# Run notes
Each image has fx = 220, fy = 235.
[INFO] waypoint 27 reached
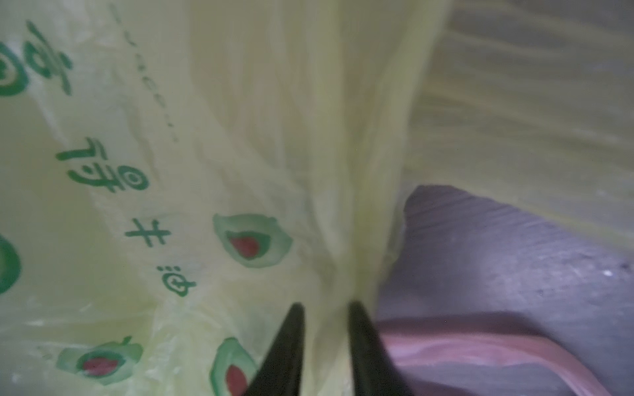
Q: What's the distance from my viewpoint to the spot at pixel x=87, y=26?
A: That's 9.7cm.
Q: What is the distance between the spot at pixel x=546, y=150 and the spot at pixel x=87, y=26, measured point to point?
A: Roughly 18.8cm.
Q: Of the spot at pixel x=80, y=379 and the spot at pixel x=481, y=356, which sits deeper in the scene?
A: I'd go with the spot at pixel x=80, y=379.
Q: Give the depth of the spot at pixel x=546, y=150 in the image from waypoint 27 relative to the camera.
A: Somewhere near 7.4cm.
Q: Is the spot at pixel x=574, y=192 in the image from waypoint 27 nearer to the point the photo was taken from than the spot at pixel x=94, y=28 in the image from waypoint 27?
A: yes
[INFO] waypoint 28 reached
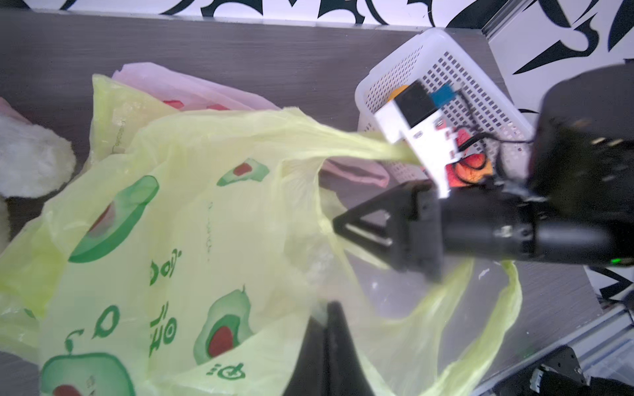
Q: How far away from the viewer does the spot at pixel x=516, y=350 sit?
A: Close to 40.9cm.
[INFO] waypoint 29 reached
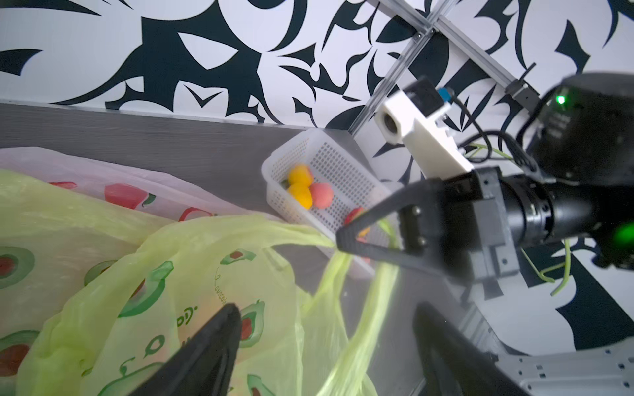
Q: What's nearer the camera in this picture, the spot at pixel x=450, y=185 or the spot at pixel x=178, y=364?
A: The spot at pixel x=178, y=364 is nearer the lens.
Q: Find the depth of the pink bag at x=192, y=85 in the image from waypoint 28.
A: Around 31.3cm.
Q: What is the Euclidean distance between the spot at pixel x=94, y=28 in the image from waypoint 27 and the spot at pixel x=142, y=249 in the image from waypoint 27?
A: I'd say 10.8cm.
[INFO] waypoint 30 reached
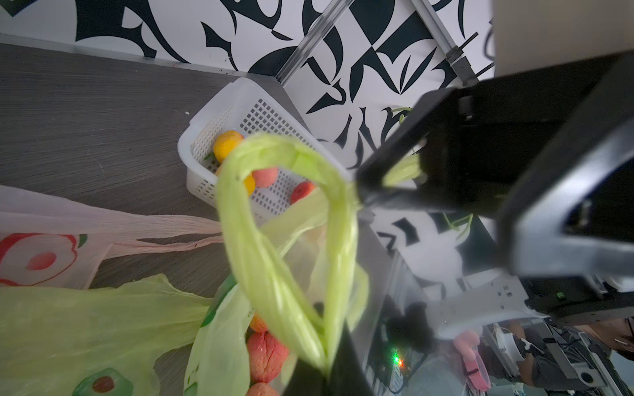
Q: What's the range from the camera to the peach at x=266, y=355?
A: It's 29.1cm away.
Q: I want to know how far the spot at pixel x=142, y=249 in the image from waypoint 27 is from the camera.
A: I'd say 13.6cm.
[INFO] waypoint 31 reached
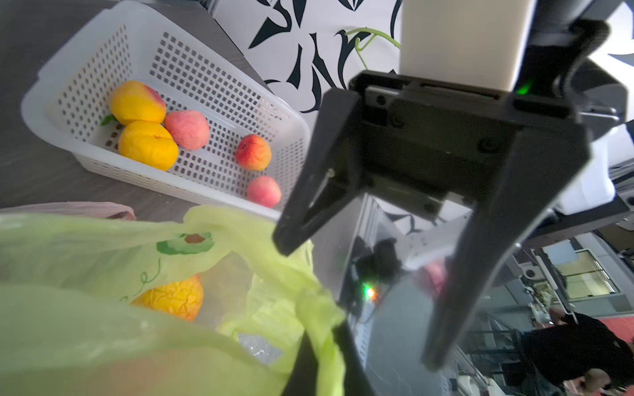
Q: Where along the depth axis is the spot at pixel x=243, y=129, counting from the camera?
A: About 49.7cm.
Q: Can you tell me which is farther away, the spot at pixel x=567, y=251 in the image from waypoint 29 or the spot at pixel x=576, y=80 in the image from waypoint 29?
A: The spot at pixel x=567, y=251 in the image from waypoint 29.
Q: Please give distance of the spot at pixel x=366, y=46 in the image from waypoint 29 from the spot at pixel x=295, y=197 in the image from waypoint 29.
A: Somewhere around 50.2cm.
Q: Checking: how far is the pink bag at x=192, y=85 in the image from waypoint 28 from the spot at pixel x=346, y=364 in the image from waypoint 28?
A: Estimated: 36.6cm.
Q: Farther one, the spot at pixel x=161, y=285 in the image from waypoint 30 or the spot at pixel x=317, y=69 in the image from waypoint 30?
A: The spot at pixel x=317, y=69 in the image from waypoint 30 is the farther one.
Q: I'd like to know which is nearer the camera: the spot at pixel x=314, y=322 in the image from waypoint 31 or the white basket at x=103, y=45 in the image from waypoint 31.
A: The spot at pixel x=314, y=322 in the image from waypoint 31 is closer.
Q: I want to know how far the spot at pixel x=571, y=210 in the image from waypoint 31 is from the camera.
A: It's 30.7cm away.
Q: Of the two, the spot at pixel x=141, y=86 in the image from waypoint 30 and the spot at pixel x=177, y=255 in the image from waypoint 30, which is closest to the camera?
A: Closer: the spot at pixel x=177, y=255 in the image from waypoint 30
